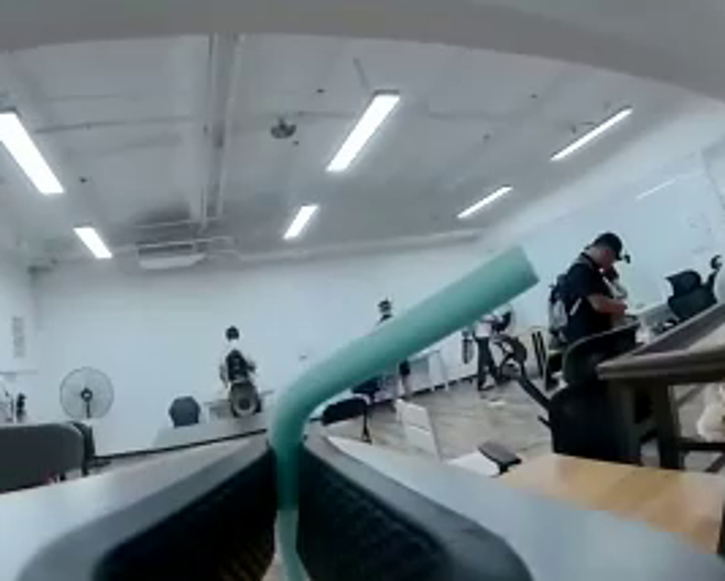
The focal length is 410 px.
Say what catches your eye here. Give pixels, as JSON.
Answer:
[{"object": "straw", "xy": [294, 514]}]

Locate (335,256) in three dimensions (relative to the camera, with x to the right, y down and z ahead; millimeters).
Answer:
(-421, -531, 6407)

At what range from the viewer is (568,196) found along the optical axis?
603.6cm

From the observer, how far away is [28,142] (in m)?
2.073

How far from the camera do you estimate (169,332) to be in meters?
5.442

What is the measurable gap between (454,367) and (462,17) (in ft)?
20.547

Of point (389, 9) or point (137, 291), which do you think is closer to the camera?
point (389, 9)

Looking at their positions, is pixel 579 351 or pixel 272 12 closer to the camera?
pixel 272 12

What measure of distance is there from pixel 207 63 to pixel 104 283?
388.4 centimetres

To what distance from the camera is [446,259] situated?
7.070m

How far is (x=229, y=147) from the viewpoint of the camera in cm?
414.3

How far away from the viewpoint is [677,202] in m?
4.675

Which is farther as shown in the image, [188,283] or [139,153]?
[188,283]

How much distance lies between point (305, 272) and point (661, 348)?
530.9 cm

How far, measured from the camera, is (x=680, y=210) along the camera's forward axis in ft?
15.316

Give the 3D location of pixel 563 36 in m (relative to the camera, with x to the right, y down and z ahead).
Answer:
(0.836, -0.981, 1.400)

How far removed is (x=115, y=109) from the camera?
9.468 ft

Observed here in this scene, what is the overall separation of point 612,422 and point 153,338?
5.585 metres
